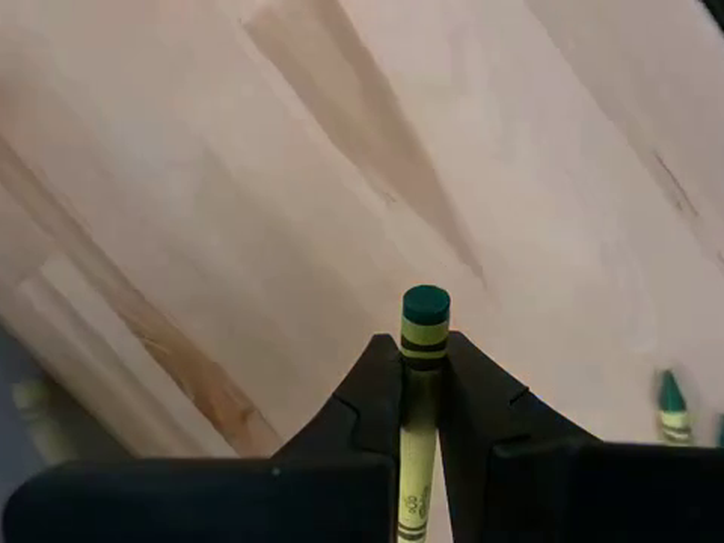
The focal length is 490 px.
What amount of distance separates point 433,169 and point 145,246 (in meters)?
0.101

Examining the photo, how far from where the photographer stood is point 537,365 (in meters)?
0.175

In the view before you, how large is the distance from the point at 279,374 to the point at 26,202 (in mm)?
102

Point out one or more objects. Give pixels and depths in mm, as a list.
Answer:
- green crayon (421, 395): 87 mm

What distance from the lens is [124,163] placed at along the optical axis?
16.3 centimetres

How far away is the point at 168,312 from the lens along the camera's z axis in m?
0.166

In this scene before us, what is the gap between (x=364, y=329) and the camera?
17.1 cm

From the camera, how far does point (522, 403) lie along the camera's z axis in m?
0.072

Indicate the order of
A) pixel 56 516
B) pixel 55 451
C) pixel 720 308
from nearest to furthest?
pixel 56 516 < pixel 55 451 < pixel 720 308

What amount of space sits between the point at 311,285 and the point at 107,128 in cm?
8.5

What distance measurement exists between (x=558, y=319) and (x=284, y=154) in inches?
4.44

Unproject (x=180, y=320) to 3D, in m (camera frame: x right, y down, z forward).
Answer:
(-0.062, 0.017, 0.167)

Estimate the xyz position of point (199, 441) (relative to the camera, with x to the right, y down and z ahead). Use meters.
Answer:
(-0.056, 0.059, 0.169)

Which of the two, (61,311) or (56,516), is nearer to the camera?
(56,516)

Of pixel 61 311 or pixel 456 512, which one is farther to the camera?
pixel 61 311

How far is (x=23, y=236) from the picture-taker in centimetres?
16.2

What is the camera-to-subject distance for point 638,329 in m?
0.177

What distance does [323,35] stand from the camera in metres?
0.165
